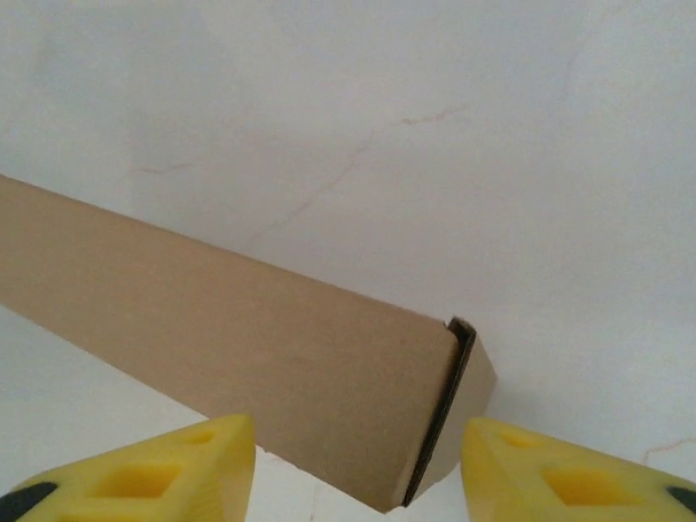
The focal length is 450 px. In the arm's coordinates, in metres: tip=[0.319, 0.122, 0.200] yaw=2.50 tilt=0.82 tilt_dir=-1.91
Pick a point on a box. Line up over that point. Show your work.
Box: at (360, 389)
Spot straight below the gripper: (383, 433)
Offset right in the image ≈ -0.006 m
Offset up in the image ≈ 0.010 m
Image right, in the arm's axes = (cos(yaw), sin(yaw)) = (cos(2.50), sin(2.50)) = (-0.801, 0.598)
Image up, in the arm's axes = (-sin(yaw), cos(yaw)) = (-0.598, -0.801)
Move = offset right × image right + offset up × image up = -0.006 × (-0.801, 0.598) + 0.010 × (-0.598, -0.801) = (-0.001, -0.012) m
Target = tip + move = (0.319, 0.122) + (-0.001, -0.012) = (0.318, 0.110) m
Distance to move = √((-0.001)² + (-0.012)²) = 0.012 m
Lined up to begin with (within 0.02 m)? 0.012 < 0.02, so yes
